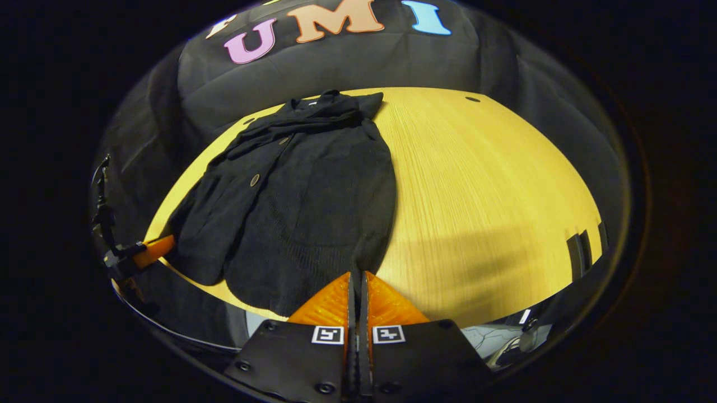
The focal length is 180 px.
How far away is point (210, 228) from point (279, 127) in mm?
252

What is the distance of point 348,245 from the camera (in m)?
0.164

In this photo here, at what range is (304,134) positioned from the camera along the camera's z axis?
0.992ft

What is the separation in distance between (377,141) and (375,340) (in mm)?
269

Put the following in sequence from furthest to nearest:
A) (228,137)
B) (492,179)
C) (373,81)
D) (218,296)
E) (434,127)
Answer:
(373,81) → (228,137) → (434,127) → (492,179) → (218,296)

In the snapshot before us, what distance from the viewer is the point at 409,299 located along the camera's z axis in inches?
5.14

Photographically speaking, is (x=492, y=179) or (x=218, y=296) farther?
(x=492, y=179)

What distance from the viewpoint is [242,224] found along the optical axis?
0.651 feet

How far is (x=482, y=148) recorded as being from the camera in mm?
236

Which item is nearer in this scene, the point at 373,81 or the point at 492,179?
the point at 492,179

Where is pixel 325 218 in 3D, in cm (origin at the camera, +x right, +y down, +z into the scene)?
(-3.0, -0.1, 18.6)

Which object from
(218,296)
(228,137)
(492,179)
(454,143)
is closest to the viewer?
(218,296)

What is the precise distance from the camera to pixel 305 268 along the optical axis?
6.13 inches

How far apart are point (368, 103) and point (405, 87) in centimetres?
41.8

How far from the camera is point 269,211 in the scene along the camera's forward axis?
0.204 m

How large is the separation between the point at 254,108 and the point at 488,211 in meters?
0.990

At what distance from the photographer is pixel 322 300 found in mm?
100

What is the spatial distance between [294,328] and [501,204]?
0.238 m

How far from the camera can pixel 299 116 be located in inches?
12.02

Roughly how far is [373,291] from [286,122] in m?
0.357

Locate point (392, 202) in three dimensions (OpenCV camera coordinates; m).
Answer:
(0.038, -0.019, 0.180)

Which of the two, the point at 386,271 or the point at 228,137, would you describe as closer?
the point at 386,271

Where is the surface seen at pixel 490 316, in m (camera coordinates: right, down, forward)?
(0.115, 0.094, 0.102)
